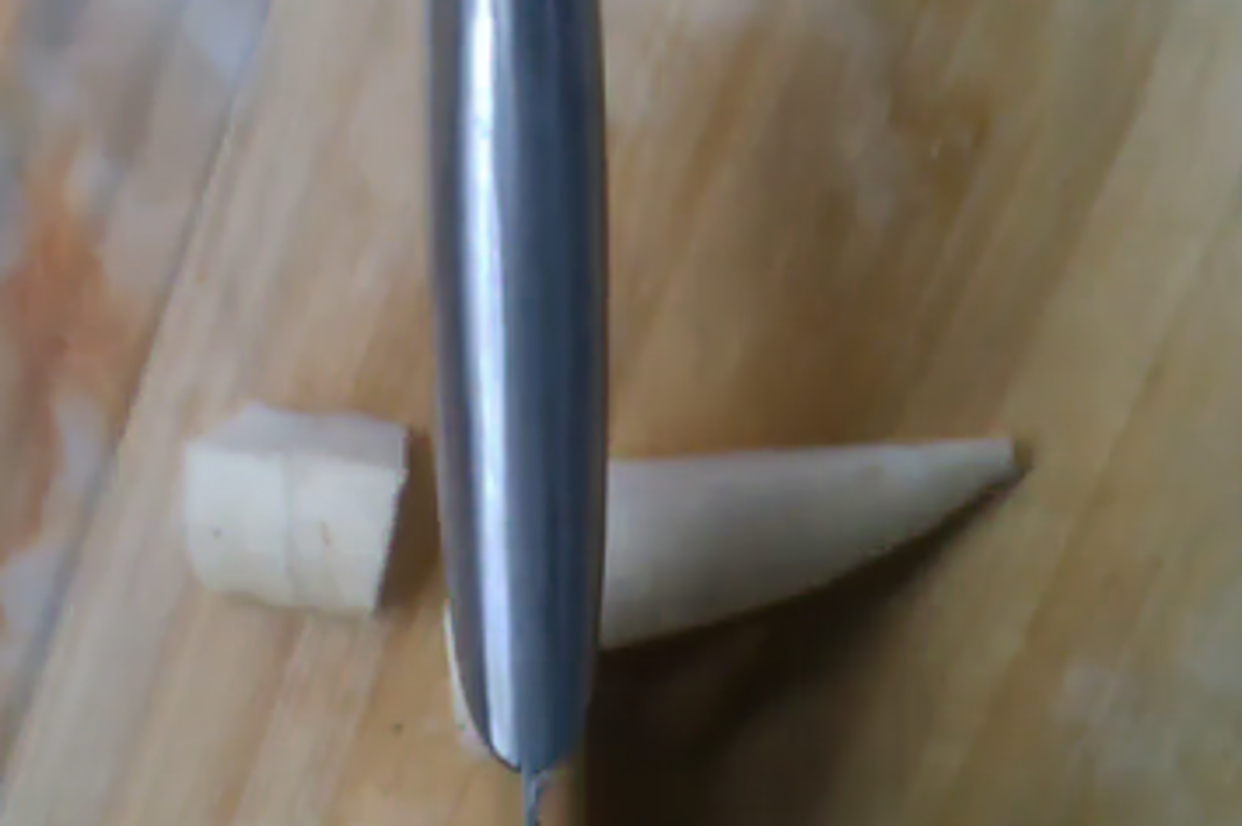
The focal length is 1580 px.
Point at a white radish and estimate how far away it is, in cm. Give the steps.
Pixel: (295, 474)
Edges: (182, 497), (398, 519)
Apparent size = sqrt((398 - 182)^2 + (519 - 497)^2) = 217 px
Real size: about 4.2 cm
Distance = focal length * real size / apparent size = 1580 * 4.2 / 217 = 30.6 cm
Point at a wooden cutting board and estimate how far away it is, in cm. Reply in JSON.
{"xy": [1145, 173], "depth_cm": 30.5}
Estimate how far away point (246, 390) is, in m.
0.315
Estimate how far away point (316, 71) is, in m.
0.307
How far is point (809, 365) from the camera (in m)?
0.310
